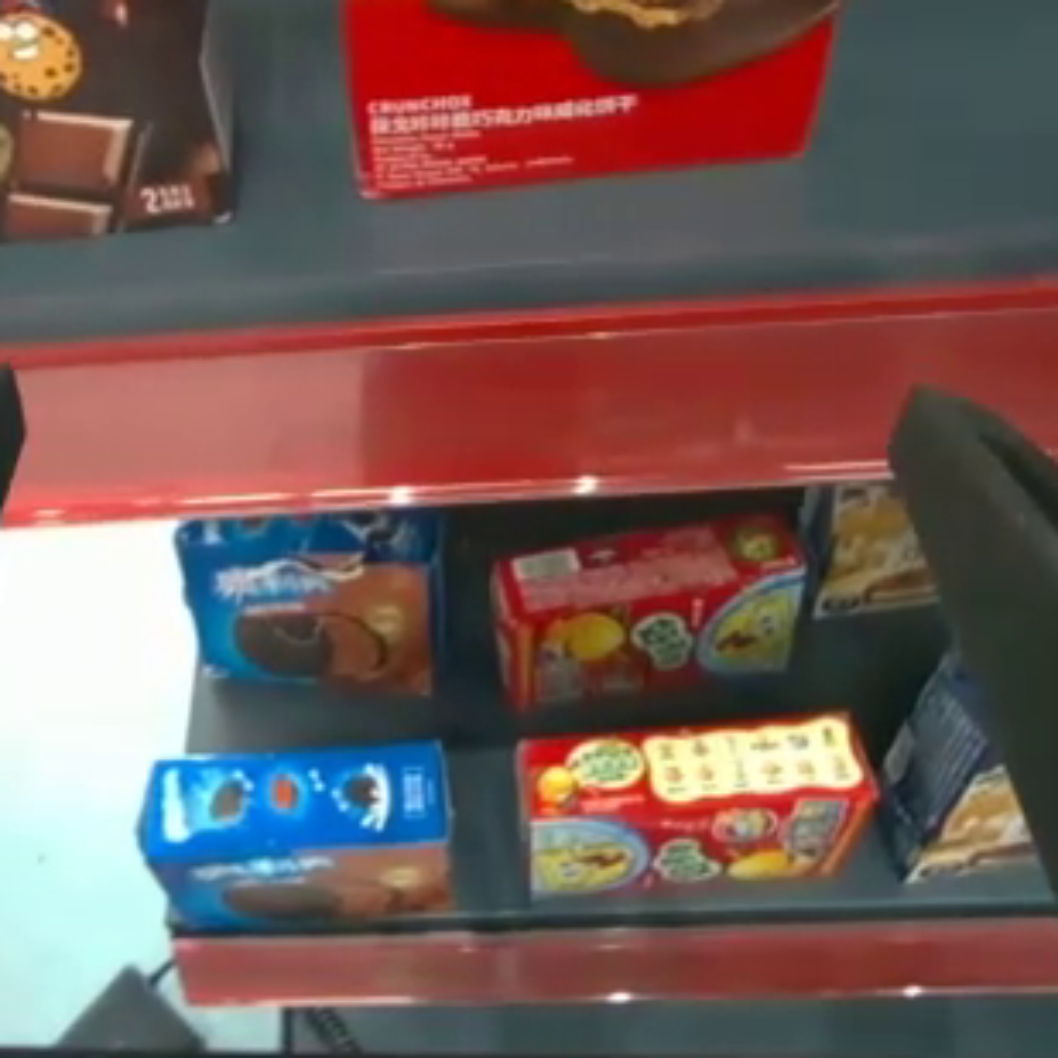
The depth of the orange box at column 683, row 806 is 462 millimeters.
The estimated length of the orange box at column 683, row 806 is 141 millimeters.
